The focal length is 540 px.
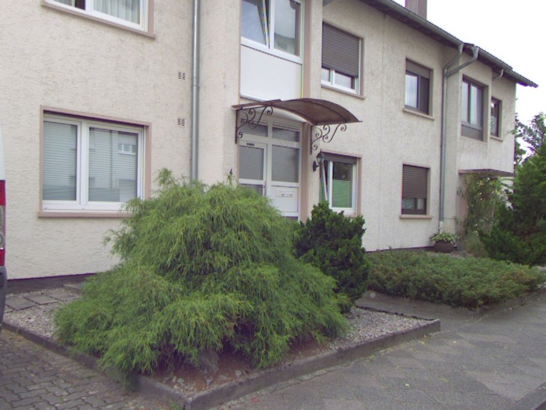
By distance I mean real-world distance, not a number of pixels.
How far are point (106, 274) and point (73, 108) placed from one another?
131 inches

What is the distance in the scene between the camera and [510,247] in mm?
13269

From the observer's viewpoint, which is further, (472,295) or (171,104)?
(171,104)

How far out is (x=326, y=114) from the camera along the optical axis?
10.5 m

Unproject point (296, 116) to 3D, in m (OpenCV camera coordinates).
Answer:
(0.40, -1.59, 10.43)

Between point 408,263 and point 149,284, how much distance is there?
565 centimetres

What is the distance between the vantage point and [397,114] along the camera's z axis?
49.2 ft

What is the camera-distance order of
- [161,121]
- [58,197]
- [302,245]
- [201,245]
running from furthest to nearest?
[161,121] > [58,197] > [302,245] > [201,245]

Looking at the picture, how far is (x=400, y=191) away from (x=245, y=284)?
11317 millimetres

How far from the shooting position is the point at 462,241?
1732 cm

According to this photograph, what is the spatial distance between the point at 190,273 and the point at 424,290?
193 inches

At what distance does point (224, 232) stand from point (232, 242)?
12cm

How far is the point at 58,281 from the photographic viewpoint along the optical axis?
23.3 ft

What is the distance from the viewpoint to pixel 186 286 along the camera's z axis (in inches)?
173

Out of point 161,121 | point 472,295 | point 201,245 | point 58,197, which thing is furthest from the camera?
point 161,121

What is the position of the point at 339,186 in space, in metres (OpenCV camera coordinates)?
(1.47, -0.41, 13.20)

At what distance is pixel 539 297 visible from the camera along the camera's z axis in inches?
394

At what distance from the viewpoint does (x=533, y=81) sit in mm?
22496

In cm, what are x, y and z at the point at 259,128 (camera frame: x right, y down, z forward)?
(-27, -132, 976)

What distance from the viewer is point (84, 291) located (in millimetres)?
4908

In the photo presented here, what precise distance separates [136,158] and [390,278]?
432 cm

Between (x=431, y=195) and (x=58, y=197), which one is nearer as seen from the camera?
(x=58, y=197)

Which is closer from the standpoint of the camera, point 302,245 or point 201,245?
point 201,245
